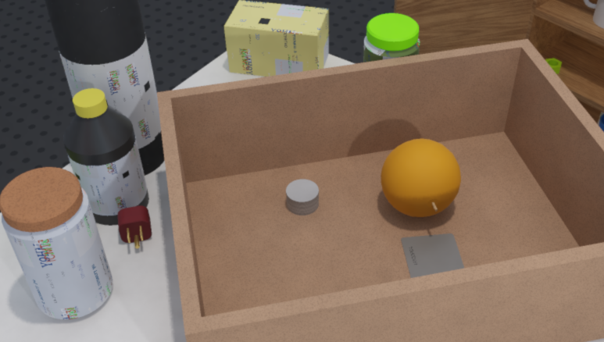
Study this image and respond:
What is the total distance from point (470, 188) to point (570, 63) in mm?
1196

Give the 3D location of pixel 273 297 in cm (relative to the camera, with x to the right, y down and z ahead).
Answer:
(-2.7, 12.0, 69.9)

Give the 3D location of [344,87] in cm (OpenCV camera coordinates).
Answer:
(4.5, -8.7, 77.8)

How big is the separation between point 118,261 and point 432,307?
1.086 feet

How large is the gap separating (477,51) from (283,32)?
0.249 m

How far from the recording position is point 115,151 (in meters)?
0.718

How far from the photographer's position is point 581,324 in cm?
63.7

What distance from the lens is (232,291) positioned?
0.705 metres

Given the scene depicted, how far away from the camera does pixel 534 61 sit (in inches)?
30.37

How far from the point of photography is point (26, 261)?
0.633 metres

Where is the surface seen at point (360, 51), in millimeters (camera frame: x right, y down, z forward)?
(176, -359, 2232)

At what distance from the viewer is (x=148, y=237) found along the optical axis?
2.487 ft

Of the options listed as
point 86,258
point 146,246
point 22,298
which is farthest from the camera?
point 146,246

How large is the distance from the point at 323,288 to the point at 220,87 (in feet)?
0.743

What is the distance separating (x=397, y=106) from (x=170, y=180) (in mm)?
283

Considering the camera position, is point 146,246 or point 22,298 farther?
point 146,246

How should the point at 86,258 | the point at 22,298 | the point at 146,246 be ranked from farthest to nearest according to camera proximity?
1. the point at 146,246
2. the point at 22,298
3. the point at 86,258

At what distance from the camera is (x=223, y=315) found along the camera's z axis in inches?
21.33

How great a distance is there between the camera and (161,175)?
2.735ft

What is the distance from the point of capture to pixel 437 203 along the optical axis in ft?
2.400

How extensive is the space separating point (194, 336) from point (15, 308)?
257mm

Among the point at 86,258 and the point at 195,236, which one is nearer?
the point at 86,258
